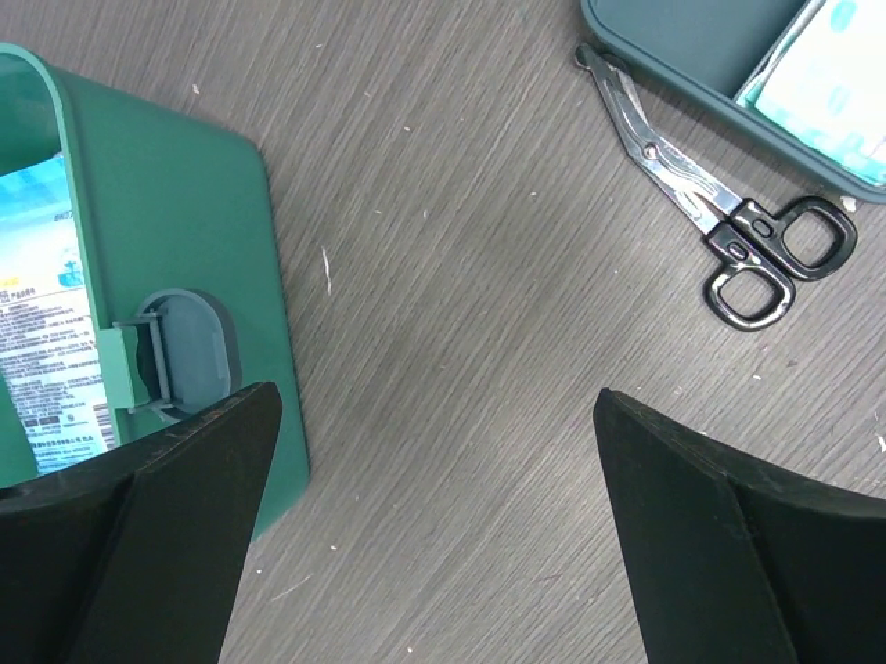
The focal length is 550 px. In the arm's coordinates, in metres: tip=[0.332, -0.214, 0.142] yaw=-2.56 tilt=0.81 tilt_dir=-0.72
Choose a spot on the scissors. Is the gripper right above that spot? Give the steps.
Scissors: pixel (745, 235)
Spot straight below the gripper: (507, 343)
Error right in the image ≈ 0.103 m
Error up in the image ≈ 0.052 m
Image right, in the arm's axes = (cos(yaw), sin(yaw)) = (cos(-2.56), sin(-2.56)) = (-0.836, -0.549)
Image up, in the arm's axes = (-sin(yaw), cos(yaw)) = (0.549, -0.836)
Move = error right · image right + error up · image up = 0.103 · (-0.836, -0.549) + 0.052 · (0.549, -0.836) = (-0.058, -0.100) m
Target = tip + move = (0.332, -0.214) + (-0.058, -0.100) = (0.274, -0.314) m
Distance to move = √((-0.058)² + (-0.100)²) = 0.116 m
Lined up (within 0.02 m)? 0.116 ≥ 0.02, so no
